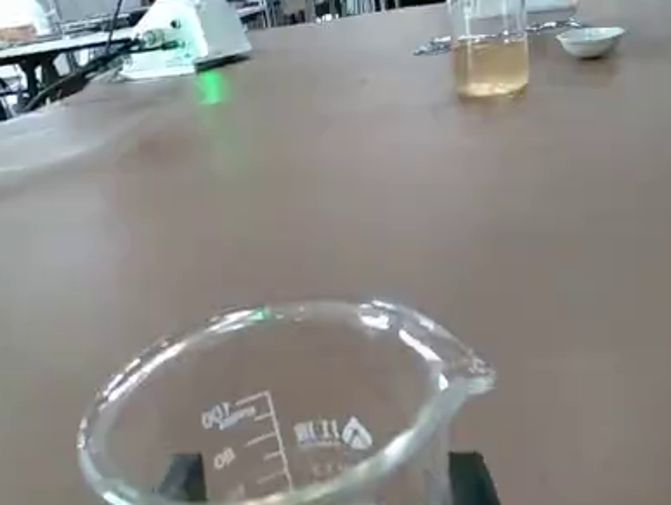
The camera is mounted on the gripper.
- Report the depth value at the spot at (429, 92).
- 666mm
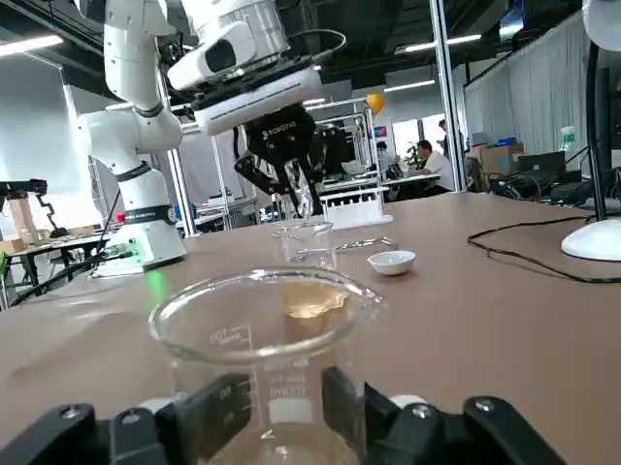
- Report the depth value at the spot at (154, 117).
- 889mm
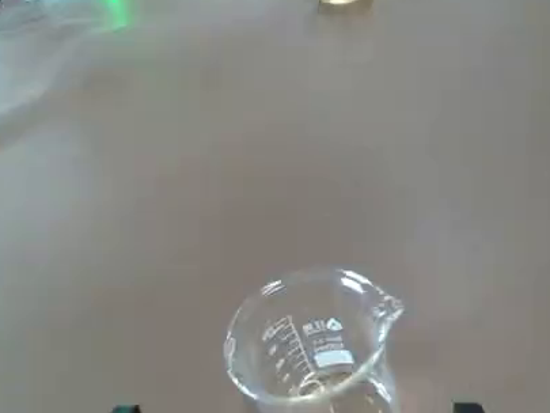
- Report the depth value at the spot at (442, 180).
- 340mm
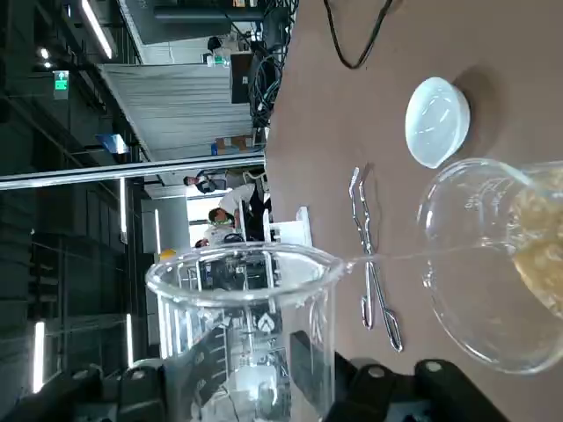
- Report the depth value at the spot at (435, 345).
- 334mm
